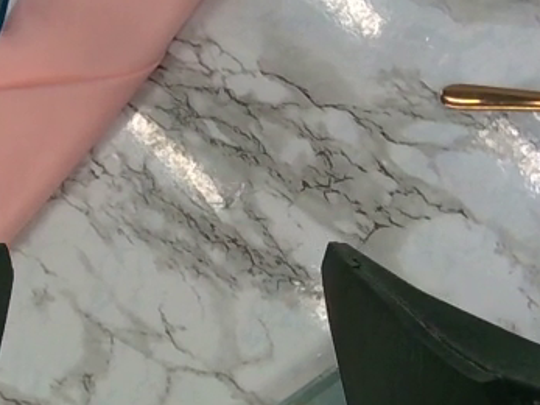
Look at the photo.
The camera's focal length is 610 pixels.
In this image, the thin handle at <459, 95> sits on the gripper's right.
The gripper's remaining advance to be level with the thin handle at <459, 95> is 5 in.
